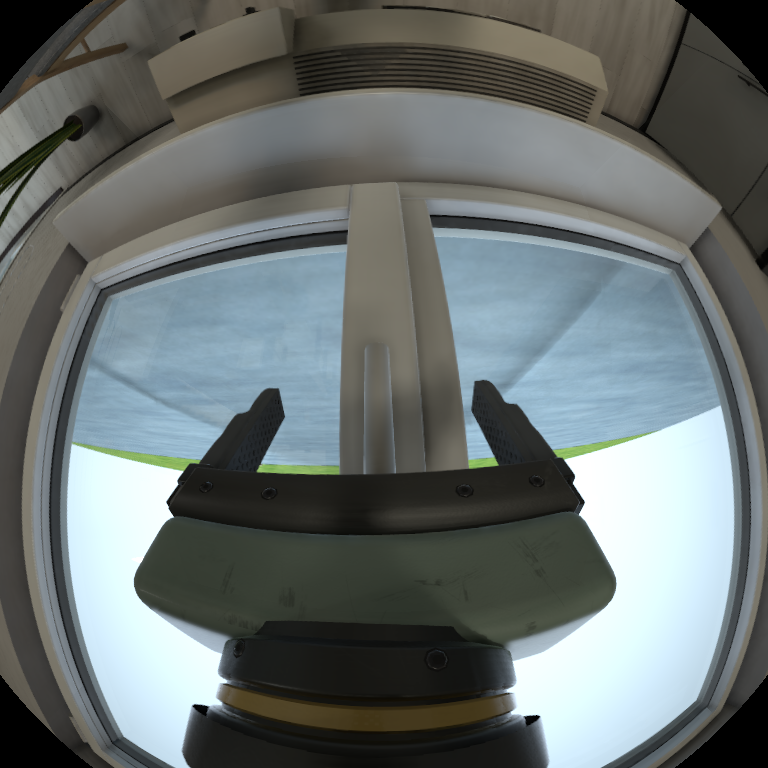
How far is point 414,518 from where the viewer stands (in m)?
0.061

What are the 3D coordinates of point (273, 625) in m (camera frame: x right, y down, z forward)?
(-0.019, 0.042, 0.035)

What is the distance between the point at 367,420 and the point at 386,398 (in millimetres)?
17

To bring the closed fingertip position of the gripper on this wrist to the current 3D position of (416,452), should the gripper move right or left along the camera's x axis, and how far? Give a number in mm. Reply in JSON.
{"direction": "right", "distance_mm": 27}

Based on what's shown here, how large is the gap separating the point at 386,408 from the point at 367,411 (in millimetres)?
11

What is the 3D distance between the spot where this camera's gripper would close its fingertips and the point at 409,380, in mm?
62

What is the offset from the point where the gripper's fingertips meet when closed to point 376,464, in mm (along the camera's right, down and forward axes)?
(0, 33, -15)

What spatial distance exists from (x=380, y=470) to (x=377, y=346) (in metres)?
0.075

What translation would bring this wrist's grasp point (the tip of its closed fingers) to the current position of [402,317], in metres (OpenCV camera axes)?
(0.020, -0.065, 0.077)

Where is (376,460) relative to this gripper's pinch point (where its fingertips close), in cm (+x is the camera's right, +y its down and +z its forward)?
(0.0, 3.1, -1.4)

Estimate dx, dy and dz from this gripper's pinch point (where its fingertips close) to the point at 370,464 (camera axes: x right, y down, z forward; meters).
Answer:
(-0.003, 0.034, -0.014)

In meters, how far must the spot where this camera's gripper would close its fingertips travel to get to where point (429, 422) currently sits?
0.081

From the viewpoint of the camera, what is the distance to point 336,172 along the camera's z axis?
1.103 feet

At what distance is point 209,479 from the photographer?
72mm

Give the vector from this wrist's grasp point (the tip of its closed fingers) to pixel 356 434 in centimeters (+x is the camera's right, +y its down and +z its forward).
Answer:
(-1.5, 2.7, 4.2)

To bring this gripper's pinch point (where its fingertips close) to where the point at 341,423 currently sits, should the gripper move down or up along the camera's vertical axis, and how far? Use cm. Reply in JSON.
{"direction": "down", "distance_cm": 2.0}

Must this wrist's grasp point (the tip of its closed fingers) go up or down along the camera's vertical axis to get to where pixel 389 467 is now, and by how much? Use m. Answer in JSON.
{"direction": "down", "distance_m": 0.035}

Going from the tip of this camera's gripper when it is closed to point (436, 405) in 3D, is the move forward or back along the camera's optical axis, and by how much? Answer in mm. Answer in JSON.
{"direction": "forward", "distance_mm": 71}

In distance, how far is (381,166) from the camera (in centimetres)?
33.1

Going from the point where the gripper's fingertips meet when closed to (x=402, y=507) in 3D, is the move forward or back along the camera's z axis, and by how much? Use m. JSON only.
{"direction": "back", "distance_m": 0.099}
